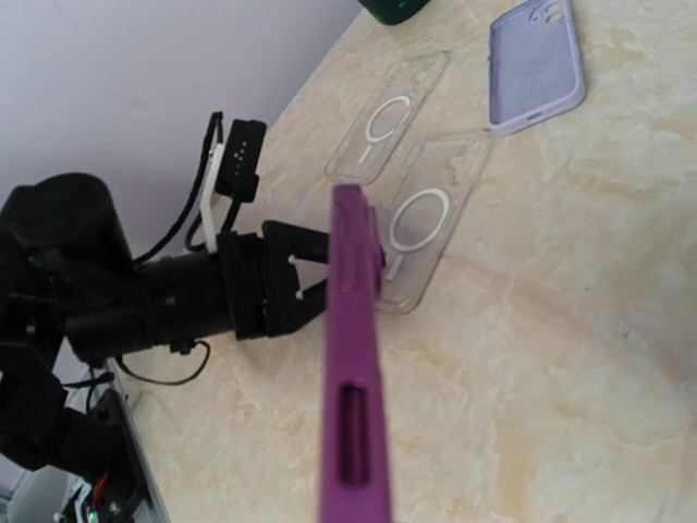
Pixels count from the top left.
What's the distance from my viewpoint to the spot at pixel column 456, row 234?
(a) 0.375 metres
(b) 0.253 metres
(a)
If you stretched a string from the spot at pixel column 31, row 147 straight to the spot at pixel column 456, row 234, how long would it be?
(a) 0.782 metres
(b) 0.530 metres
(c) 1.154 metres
(b)
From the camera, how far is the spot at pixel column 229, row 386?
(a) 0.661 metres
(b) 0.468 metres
(b)
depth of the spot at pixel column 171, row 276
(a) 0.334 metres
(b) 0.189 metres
(a)
